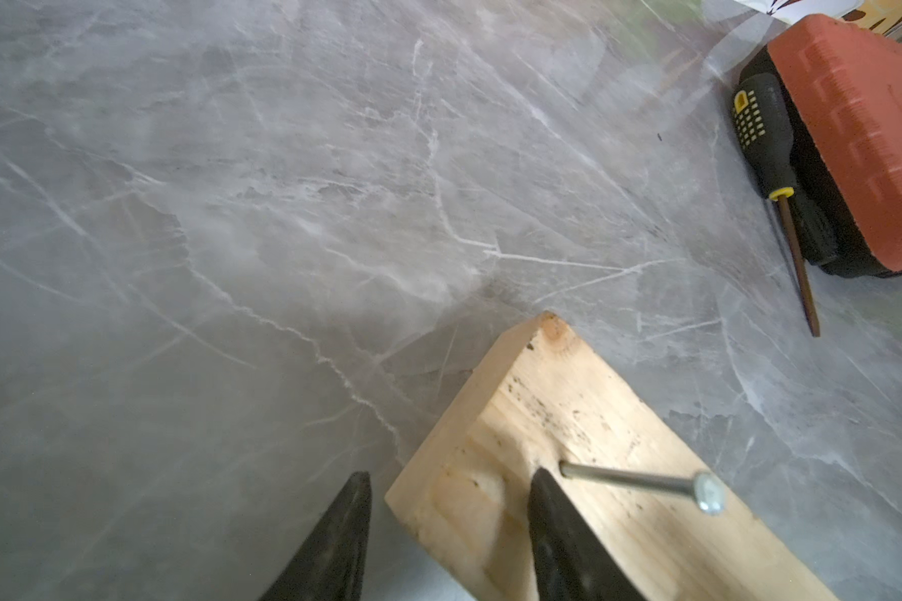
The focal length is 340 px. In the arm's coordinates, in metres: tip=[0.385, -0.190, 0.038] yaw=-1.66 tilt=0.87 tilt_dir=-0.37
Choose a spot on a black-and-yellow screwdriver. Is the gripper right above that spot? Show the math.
Black-and-yellow screwdriver: at (768, 136)
Going straight down, the gripper lands at: (447, 492)
Error right in the picture ≈ 0.259 m
Error up in the picture ≈ 0.207 m
Picture right, in the arm's axes = (cos(yaw), sin(yaw)) = (cos(-1.66), sin(-1.66)) = (-0.089, -0.996)
Picture up, in the arm's axes = (-sin(yaw), cos(yaw)) = (0.996, -0.089)
Move = error right · picture right + error up · picture up = 0.259 · (-0.089, -0.996) + 0.207 · (0.996, -0.089) = (0.183, -0.276) m
Goal = tip + move = (0.385, -0.190) + (0.183, -0.276) = (0.568, -0.466) m
Distance to move = √(0.183² + (-0.276)²) = 0.331 m
Lined up (within 0.02 m)? 0.331 ≥ 0.02, so no
